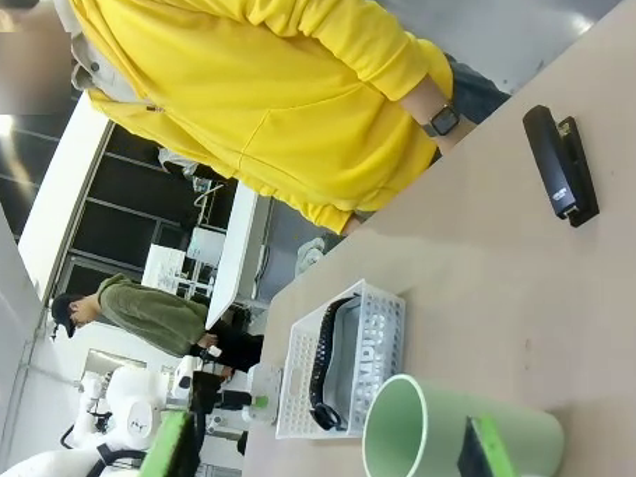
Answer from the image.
depth to pixel (x=633, y=256): 0.36m
pixel (x=208, y=404) range from camera: 1.02m
depth of pixel (x=243, y=284): 2.06m
depth of pixel (x=175, y=80): 0.73m
pixel (x=355, y=410) depth (from camera): 0.61m
viewer distance to pixel (x=188, y=7): 0.66m
depth to pixel (x=37, y=182): 5.12m
true distance pixel (x=37, y=182) to pixel (x=355, y=410): 5.63m
